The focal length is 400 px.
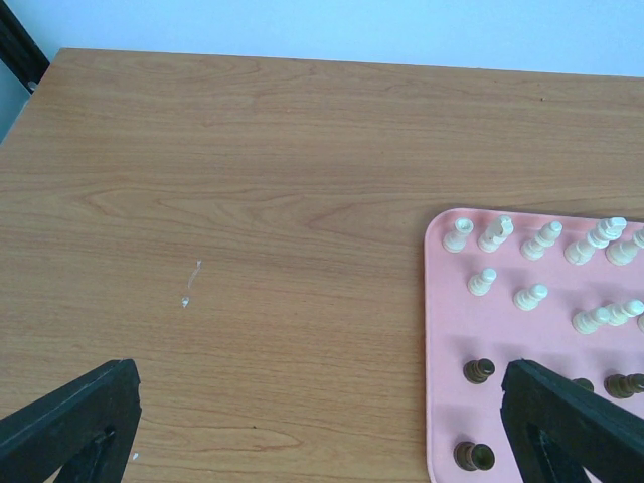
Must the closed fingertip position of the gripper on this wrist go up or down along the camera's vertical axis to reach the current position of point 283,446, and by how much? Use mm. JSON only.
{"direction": "down", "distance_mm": 98}

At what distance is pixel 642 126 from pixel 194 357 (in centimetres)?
46.2

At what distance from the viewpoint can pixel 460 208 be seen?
32.3 cm

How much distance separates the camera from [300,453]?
25.3cm

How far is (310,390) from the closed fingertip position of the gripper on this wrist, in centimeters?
18.8

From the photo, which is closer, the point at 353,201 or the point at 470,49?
the point at 353,201

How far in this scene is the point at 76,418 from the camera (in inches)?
2.80

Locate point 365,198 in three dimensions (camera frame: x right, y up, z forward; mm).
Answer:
(42, 39, 345)

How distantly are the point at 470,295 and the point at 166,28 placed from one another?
0.406 meters

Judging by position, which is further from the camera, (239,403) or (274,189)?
(274,189)

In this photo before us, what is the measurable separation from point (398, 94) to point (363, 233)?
17.2cm

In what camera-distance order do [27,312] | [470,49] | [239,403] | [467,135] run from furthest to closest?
[470,49]
[467,135]
[27,312]
[239,403]

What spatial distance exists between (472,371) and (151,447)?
0.716 ft

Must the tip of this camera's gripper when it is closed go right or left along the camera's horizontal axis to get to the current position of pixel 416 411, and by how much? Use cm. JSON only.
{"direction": "right", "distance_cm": 6.5}

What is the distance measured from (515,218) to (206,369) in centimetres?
26.8

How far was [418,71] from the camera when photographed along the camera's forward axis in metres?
0.422

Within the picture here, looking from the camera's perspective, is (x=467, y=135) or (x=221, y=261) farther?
(x=467, y=135)

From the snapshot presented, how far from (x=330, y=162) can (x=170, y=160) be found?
0.492 feet

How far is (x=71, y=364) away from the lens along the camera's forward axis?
0.281m

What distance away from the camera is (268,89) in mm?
411

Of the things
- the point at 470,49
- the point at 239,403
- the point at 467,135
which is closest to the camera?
the point at 239,403

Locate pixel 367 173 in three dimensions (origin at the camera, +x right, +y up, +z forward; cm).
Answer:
(4.5, 6.4, 35.8)

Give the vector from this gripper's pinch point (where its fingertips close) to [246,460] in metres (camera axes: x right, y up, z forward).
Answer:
(-0.047, -0.105, 0.156)

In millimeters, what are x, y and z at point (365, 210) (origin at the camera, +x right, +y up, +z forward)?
(41, 28, 339)

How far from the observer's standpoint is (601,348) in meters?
0.279

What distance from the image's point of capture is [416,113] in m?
0.393

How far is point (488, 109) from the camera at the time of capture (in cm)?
39.5
